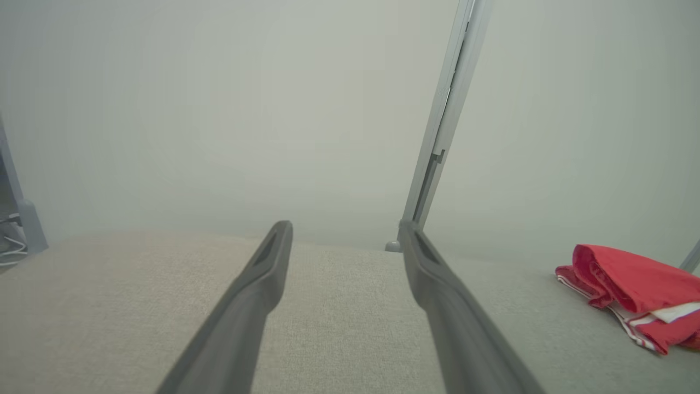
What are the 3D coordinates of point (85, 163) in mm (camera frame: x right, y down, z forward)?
(-585, -98, 559)

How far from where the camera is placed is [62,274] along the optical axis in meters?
0.276

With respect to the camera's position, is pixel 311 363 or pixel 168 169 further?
pixel 168 169

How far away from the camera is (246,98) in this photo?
0.554m

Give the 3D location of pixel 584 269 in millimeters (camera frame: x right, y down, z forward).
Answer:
(359, 94, 402)

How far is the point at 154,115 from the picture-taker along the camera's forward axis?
54.2 centimetres

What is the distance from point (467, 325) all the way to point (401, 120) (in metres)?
0.603

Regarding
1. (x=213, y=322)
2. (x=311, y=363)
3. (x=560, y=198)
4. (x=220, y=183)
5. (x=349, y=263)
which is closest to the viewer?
(x=213, y=322)

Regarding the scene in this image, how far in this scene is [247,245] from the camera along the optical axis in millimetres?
390

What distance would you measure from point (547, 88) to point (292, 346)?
29.68 inches

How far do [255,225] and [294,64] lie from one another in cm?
37.8

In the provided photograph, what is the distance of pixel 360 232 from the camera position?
2.324 ft

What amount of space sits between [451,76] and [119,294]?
2.258 feet

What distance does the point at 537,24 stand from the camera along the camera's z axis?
0.555 metres

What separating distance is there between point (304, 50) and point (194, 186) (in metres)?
0.386

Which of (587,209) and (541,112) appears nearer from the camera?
(541,112)

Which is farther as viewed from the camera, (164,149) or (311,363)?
(164,149)

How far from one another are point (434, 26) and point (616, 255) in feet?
1.729

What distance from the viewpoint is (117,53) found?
48.8 cm

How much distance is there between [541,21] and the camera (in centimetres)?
55.2

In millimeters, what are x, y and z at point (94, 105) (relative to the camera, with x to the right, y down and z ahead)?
(-525, -209, 518)

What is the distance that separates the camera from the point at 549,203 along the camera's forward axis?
736 millimetres

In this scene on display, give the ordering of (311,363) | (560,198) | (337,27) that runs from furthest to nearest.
1. (560,198)
2. (337,27)
3. (311,363)
